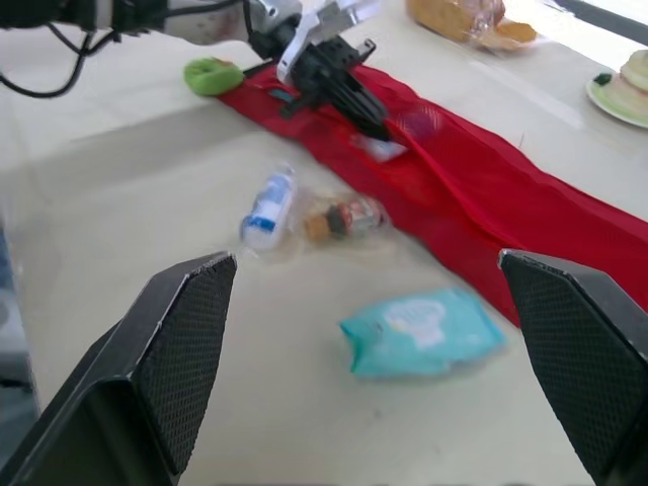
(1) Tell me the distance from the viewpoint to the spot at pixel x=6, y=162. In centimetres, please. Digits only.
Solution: 33.3
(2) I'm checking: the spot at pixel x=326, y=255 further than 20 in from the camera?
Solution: No
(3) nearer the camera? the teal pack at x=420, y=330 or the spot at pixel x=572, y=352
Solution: spot at pixel x=572, y=352
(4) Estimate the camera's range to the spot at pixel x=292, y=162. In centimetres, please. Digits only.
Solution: 36.6
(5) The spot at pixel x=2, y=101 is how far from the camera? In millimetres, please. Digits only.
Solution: 388
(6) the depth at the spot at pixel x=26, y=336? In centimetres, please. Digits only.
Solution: 23.6
